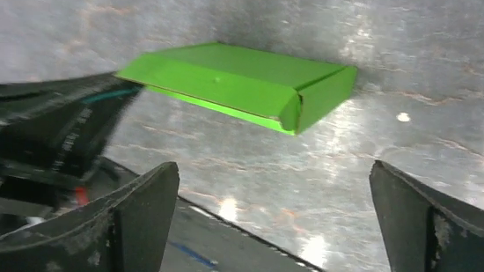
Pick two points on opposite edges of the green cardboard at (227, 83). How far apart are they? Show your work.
Physical span ≈ 14.3 cm
Endpoints: (128, 66), (338, 103)
Span in the image = √((338 − 128)² + (103 − 66)²) = 213 px
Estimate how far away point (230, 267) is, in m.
0.354
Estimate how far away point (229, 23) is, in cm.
28.8
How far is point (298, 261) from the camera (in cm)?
30.8
